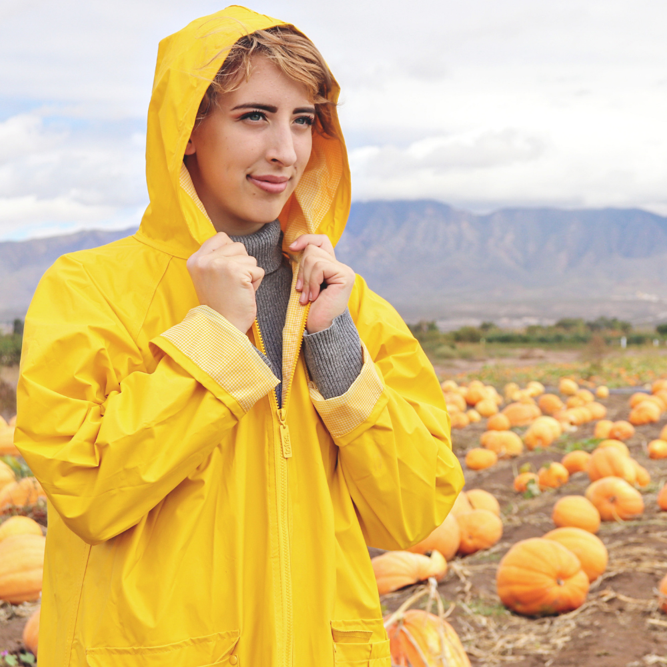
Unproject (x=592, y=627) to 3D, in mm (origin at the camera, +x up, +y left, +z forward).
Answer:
(-1637, -1441, 4090)

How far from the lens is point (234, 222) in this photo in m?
2.03

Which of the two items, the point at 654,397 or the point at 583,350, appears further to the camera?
the point at 583,350

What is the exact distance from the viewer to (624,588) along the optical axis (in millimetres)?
4586

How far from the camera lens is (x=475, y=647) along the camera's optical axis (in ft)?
13.1

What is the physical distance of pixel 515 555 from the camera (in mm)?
4664

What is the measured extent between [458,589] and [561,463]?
363cm

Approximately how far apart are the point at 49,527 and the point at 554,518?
478 cm

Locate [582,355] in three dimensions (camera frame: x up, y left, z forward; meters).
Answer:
(-0.76, -8.50, 25.09)

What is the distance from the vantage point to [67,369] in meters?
1.64

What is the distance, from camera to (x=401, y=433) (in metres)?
1.90

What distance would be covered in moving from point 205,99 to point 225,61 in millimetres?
107

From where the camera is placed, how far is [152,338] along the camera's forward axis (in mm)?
1801

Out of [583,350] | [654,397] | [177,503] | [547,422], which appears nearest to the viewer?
[177,503]

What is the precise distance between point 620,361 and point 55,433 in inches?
904

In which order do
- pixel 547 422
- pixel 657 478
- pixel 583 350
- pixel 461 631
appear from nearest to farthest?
pixel 461 631 < pixel 657 478 < pixel 547 422 < pixel 583 350

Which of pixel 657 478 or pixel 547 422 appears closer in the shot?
pixel 657 478

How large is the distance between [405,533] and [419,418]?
0.30 metres

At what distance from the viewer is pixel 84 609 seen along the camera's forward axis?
5.63 feet

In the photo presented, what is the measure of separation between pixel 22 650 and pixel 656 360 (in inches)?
873

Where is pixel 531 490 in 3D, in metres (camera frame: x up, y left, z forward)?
(-1.56, -1.97, 7.32)

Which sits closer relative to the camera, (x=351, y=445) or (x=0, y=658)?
(x=351, y=445)

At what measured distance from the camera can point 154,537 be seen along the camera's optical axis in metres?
1.72
